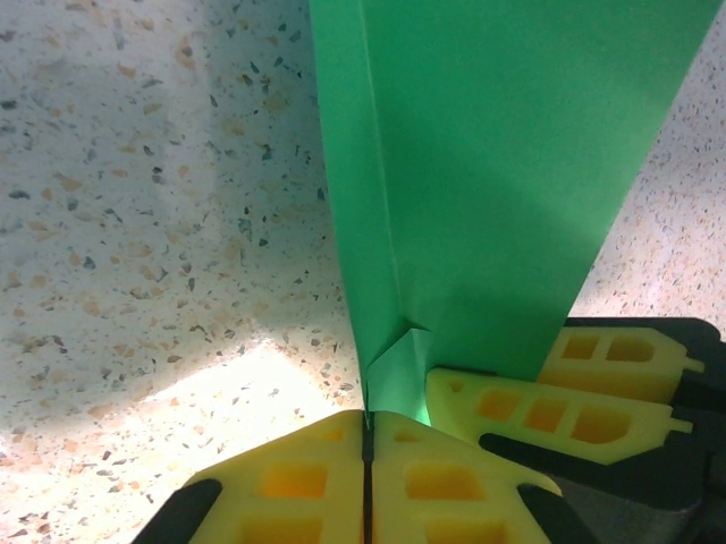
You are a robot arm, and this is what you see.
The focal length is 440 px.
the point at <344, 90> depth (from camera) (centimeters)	10.0
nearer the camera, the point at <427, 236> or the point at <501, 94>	point at <501, 94>
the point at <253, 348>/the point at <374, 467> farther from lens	point at <253, 348>
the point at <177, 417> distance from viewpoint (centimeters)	10.8
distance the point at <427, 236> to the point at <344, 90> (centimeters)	4.0
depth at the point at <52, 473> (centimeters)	9.7
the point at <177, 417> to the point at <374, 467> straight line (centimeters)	6.3
